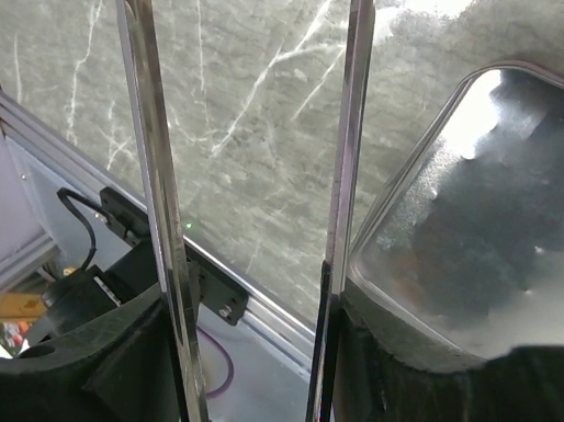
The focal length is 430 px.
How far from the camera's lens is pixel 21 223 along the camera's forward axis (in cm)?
65.8

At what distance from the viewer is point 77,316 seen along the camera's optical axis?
35.6 centimetres

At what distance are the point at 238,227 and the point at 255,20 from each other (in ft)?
0.576

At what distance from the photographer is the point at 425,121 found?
213mm

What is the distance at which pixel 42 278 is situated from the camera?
2.485 ft

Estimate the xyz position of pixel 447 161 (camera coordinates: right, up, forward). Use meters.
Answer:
(0.083, 0.025, 0.218)

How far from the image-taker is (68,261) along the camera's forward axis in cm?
71.9

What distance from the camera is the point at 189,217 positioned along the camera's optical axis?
0.403 metres

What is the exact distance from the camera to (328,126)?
9.81 inches

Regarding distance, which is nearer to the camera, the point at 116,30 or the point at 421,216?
the point at 421,216

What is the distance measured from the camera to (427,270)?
267 mm

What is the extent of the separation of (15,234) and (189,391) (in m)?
0.668

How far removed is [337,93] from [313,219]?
0.099 metres

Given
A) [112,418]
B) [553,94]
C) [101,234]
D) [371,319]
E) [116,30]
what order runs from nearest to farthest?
[112,418] < [371,319] < [553,94] < [116,30] < [101,234]

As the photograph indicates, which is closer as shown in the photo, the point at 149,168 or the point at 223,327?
the point at 149,168

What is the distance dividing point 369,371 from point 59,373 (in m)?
0.047

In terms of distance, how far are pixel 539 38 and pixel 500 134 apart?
42mm

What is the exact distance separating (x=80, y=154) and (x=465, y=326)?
0.406 m

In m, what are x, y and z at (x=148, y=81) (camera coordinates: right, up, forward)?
(-0.028, 0.027, 0.091)

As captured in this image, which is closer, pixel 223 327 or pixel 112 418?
pixel 112 418

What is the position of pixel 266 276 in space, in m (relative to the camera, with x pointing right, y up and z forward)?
(-0.014, -0.059, 0.385)

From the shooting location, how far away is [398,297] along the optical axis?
297 millimetres

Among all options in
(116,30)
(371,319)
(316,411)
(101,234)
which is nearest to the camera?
(371,319)
